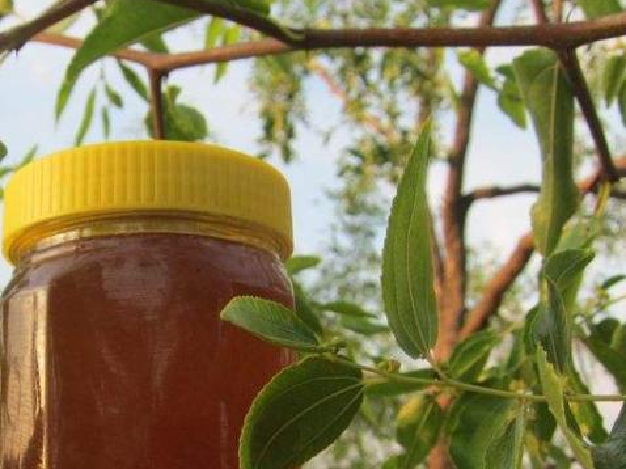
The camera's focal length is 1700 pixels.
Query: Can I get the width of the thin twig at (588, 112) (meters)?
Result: 0.004 m.
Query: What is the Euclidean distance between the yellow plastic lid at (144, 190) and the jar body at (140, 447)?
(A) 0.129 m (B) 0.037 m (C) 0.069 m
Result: (C)
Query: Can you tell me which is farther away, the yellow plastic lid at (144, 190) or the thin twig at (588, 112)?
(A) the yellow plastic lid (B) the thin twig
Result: (B)
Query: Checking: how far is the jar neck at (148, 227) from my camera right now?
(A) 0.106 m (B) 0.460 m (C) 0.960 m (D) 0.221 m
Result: (B)
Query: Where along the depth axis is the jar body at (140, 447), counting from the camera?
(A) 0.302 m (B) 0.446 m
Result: (B)
